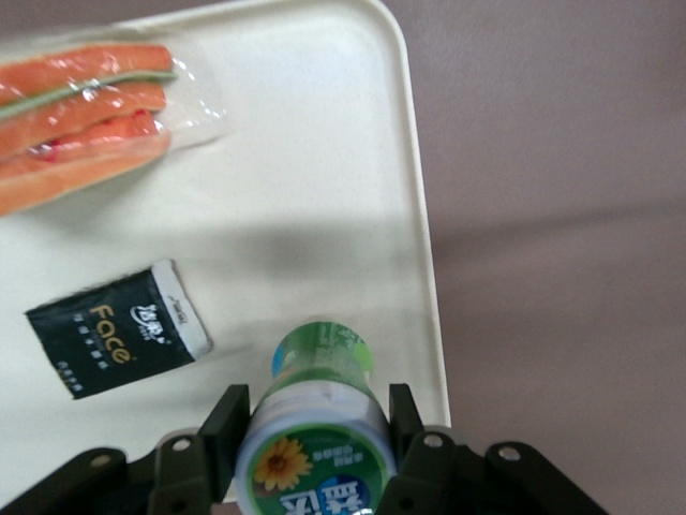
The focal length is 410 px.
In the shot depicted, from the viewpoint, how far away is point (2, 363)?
0.807ft

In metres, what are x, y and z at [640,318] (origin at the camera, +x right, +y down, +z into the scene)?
(0.167, 0.034, 0.233)

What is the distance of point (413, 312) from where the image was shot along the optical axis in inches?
9.11

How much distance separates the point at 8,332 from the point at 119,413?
0.262ft

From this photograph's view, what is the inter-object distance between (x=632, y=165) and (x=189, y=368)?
0.27 meters

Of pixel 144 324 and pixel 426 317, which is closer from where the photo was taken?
pixel 144 324

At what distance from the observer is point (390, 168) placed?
0.21 meters

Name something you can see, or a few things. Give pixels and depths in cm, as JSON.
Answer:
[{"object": "green gum", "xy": [318, 412], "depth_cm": 13.0}, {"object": "tabletop", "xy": [557, 160], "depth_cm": 21.3}, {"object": "black packet", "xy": [113, 328], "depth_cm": 21.0}, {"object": "sandwich", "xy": [87, 119], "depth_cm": 16.6}, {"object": "tray", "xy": [420, 215], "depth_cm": 21.8}]

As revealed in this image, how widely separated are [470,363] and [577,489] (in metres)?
0.16

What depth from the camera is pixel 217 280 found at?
230 millimetres

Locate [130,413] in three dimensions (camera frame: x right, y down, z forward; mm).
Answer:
(-134, 96, 253)

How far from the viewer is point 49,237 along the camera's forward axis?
22.5 centimetres

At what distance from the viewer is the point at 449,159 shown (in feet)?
0.70

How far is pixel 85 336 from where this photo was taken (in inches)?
8.33

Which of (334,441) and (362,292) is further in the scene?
(362,292)

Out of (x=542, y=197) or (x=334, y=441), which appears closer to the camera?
(x=334, y=441)

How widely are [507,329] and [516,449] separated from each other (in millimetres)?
147

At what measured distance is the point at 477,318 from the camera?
235mm
